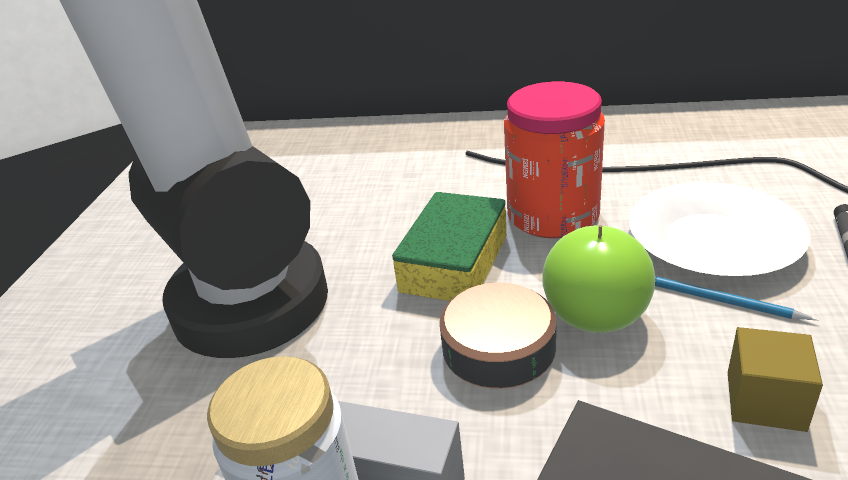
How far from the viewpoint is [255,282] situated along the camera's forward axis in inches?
20.39

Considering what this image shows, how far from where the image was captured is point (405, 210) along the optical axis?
27.47 inches

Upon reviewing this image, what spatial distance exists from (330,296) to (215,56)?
0.737ft

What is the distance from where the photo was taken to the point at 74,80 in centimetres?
312.1

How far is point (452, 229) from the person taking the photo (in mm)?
587

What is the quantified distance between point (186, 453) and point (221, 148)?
211mm

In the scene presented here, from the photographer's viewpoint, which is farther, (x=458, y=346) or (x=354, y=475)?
(x=458, y=346)

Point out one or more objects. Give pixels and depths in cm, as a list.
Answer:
- can (498, 335): 48.1 cm
- jar (554, 158): 57.7 cm

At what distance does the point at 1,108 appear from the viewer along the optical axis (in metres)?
3.017

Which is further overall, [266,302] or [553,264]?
[266,302]

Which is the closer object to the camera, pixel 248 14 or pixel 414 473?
pixel 414 473

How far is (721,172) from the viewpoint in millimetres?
695

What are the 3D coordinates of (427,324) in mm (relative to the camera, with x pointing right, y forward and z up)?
(3, 551, -68)

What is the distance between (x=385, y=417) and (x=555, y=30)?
1.886 feet

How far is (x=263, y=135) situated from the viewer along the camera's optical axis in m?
0.884

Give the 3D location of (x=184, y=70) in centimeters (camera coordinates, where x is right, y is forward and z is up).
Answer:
(-15.3, 43.8, 10.9)

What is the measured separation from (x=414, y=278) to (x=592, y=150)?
18.7cm

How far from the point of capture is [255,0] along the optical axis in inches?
33.21
